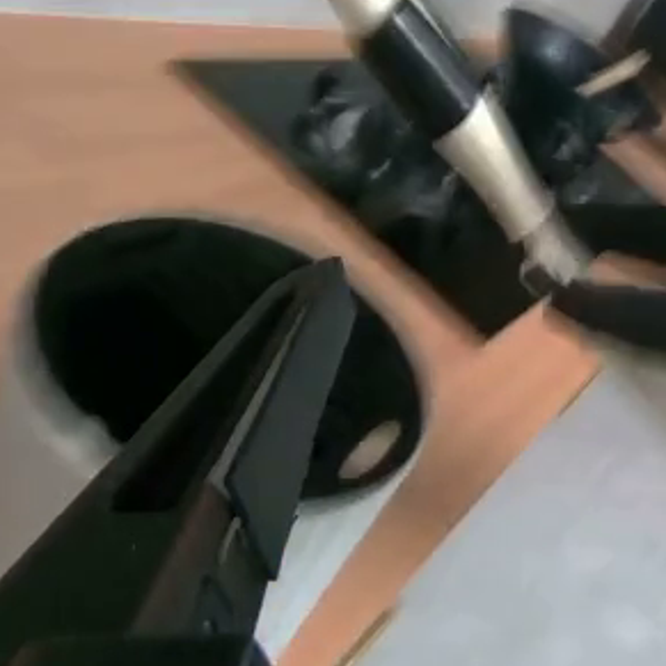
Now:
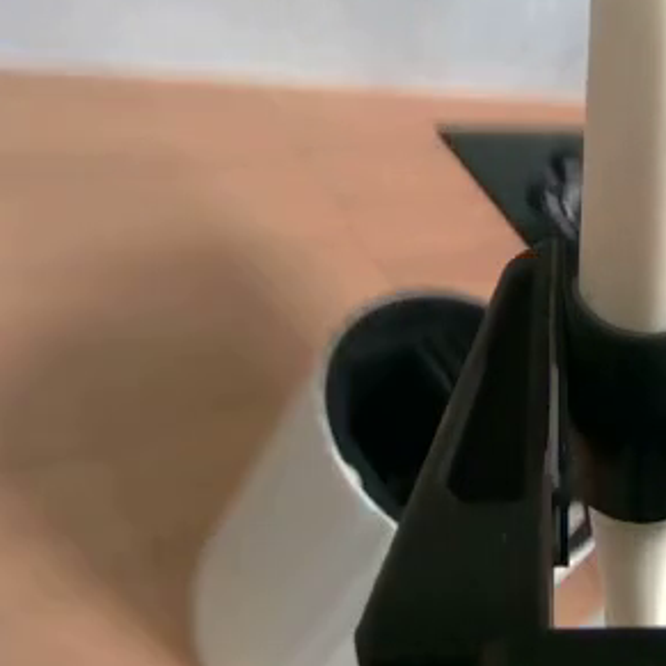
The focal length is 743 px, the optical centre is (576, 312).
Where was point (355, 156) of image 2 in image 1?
[62, 94]
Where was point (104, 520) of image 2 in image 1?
out of view
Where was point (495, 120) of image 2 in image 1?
[238, 48]
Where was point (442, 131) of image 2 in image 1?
[183, 62]
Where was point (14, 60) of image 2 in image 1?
out of view
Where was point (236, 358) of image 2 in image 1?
out of view
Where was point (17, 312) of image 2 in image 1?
out of view
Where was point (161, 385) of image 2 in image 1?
out of view
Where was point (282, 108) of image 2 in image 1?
out of view
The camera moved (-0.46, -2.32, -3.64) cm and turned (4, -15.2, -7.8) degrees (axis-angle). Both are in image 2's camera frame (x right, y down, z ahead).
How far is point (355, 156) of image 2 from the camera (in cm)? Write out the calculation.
Same point in image 1: (62, 94)
Lens distortion: too large to triangulate
Depth ≈ 76.1 cm
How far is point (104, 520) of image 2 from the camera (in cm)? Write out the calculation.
Same point in image 1: out of view, so can't triangulate
Depth ≈ 39.5 cm
